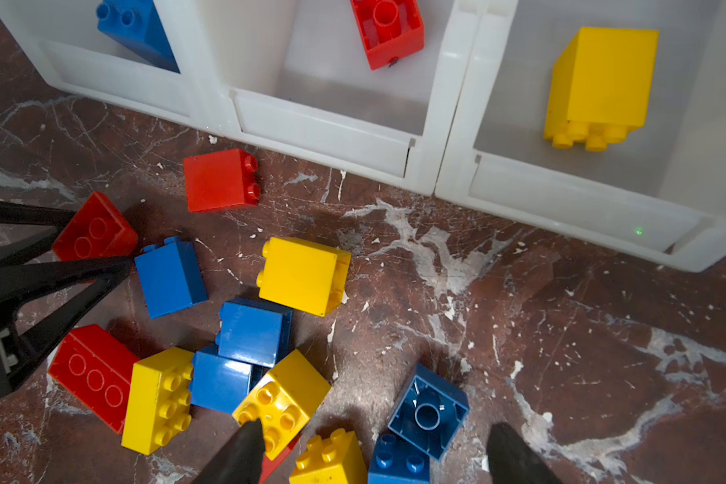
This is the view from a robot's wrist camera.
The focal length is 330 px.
- Which way across the photo must the blue brick at <168, 266> be dragged so that it reaches the yellow square plastic brick at <597, 104>? Answer right or left.
- right
- Is a gripper opening of 7 centimeters too small to fit around the blue brick at <168, 266>?
- no
- Does the yellow square plastic brick at <597, 104> need to move down or up in the image so that it reaches the blue brick at <168, 266>?
- down
